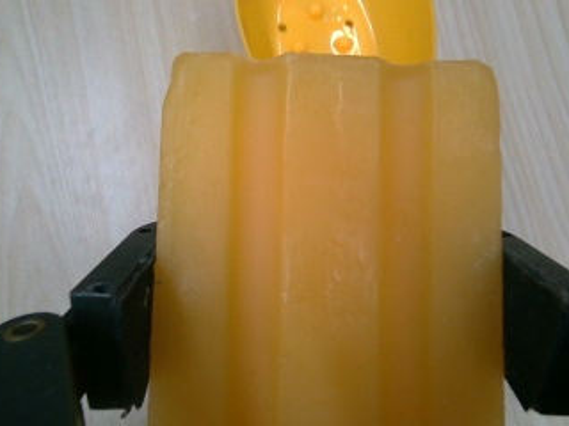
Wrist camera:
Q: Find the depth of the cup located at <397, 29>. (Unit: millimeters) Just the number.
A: 211
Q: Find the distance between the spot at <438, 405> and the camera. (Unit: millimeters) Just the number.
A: 75
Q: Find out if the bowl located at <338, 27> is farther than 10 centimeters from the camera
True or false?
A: True
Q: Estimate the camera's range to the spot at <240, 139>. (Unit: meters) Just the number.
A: 0.079
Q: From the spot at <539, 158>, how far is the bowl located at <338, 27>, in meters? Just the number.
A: 0.128
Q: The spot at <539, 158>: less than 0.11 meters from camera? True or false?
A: False
